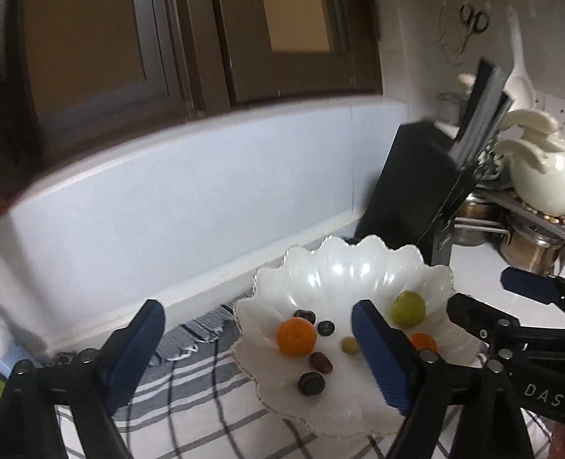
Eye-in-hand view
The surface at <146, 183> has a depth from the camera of twenty-six centimetres.
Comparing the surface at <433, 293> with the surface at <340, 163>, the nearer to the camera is the surface at <433, 293>.
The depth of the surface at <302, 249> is thirty-seven centimetres.
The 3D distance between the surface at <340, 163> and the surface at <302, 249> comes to sixteen centimetres.
